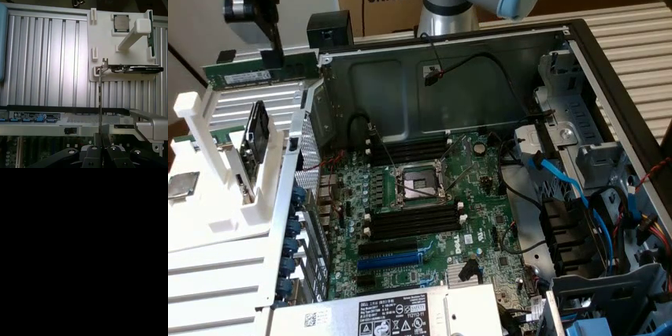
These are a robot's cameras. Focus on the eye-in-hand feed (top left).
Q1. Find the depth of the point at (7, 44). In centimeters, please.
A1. 39.5 cm

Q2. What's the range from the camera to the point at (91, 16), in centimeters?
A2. 38.7 cm

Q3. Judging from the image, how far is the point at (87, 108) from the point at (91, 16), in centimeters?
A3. 25.6 cm

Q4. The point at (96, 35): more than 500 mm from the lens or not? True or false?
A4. false

